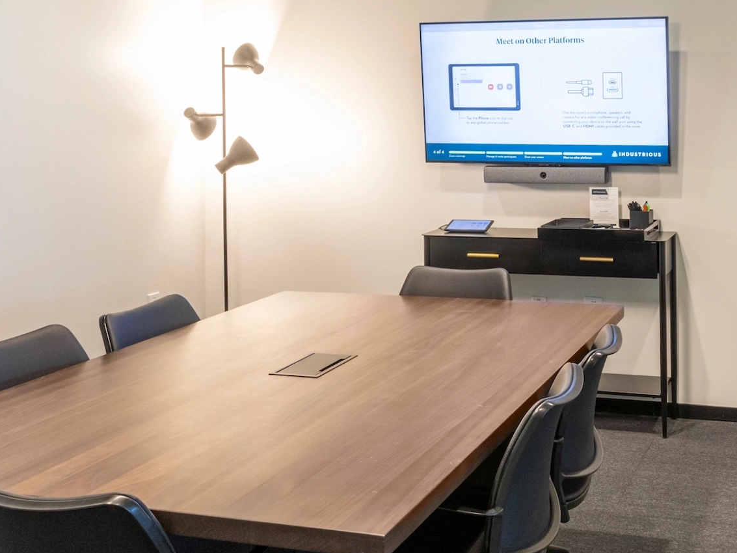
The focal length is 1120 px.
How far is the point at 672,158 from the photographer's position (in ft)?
17.8

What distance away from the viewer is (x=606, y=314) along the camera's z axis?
4019mm

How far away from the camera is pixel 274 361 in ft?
10.7

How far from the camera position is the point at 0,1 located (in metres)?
4.63

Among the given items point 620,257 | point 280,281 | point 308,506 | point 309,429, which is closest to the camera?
point 308,506

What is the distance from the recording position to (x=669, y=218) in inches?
215

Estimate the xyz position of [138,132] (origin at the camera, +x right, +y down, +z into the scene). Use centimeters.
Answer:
(-117, -73, 567)

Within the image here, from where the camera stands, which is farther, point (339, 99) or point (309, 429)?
point (339, 99)

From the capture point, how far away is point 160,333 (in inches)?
149

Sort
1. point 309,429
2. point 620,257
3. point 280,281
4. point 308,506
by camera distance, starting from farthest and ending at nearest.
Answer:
point 280,281
point 620,257
point 309,429
point 308,506

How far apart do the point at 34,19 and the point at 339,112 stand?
1.76 meters

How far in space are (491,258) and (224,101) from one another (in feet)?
5.92

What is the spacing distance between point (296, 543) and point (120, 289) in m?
3.83

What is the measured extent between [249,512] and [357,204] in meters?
4.16

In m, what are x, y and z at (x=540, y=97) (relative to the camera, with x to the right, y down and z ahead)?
(0.84, -0.87, 5.51)

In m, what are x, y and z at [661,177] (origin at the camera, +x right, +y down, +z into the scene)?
(1.41, -0.47, 5.46)

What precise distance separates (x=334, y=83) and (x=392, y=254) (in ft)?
3.17

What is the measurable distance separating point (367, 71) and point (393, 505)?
4221 mm

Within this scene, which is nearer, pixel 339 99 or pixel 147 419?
pixel 147 419

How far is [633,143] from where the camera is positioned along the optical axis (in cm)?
538

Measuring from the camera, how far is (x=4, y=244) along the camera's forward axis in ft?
15.4

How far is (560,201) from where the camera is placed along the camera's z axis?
5.67 m
